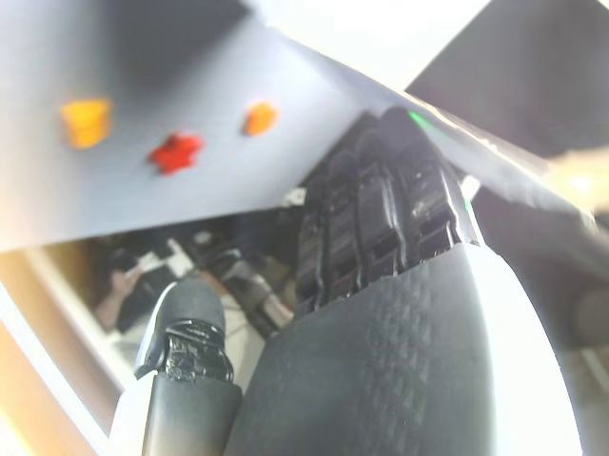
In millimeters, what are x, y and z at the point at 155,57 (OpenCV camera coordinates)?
(-155, -169, 283)

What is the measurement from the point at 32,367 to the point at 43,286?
15.3 cm

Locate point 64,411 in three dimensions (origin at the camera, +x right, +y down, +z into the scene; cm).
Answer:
(-38.5, 25.0, 45.0)

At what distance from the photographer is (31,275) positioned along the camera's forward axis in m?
0.545

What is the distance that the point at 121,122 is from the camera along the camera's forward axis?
31.2cm

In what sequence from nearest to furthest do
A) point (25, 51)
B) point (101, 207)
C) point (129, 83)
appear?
point (25, 51)
point (129, 83)
point (101, 207)

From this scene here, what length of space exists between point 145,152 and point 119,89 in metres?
0.096

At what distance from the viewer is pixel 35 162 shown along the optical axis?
28.0 cm

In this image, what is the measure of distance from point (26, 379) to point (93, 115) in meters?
0.427

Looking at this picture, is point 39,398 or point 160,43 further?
point 39,398

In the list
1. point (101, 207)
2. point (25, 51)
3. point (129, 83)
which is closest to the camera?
point (25, 51)

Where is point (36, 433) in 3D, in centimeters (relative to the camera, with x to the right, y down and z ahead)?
(-39.5, 26.2, 41.3)

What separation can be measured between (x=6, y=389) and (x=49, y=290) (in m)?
0.183

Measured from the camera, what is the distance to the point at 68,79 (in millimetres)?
244

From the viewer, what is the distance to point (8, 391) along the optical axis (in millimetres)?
421

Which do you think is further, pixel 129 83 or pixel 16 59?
pixel 129 83

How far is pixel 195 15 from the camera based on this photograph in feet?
0.907

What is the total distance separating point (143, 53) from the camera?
271mm

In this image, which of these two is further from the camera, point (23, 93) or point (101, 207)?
point (101, 207)

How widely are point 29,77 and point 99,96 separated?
0.055 m

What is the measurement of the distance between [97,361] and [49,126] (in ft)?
1.414

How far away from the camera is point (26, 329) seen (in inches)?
19.09

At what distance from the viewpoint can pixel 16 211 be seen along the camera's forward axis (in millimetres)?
306
